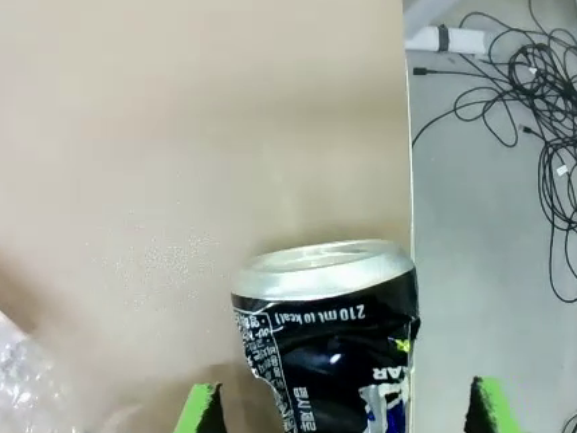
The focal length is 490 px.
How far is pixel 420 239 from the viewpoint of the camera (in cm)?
107.0

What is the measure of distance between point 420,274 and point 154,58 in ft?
3.266

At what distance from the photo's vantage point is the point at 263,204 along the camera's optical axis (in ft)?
0.530

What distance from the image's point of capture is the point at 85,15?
154mm

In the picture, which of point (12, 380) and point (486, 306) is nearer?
point (12, 380)

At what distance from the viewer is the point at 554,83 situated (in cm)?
109.0

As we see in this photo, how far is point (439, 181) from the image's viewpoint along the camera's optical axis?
42.18 inches

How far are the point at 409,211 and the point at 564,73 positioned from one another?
47.47 inches

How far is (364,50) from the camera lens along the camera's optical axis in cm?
16.3

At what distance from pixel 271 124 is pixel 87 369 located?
108 millimetres

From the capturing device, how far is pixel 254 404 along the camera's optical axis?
16.3 cm

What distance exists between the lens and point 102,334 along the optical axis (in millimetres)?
158

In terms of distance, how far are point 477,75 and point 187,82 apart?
1.077 m

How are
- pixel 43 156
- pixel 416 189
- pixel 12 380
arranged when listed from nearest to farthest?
pixel 12 380
pixel 43 156
pixel 416 189

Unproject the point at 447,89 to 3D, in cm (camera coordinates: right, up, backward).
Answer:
(36.6, 30.5, -106.9)

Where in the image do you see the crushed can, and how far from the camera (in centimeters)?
(332, 406), 11.6 centimeters

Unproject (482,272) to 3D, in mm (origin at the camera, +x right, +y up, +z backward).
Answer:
(460, -131, -1082)

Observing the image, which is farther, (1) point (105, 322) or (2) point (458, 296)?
(2) point (458, 296)
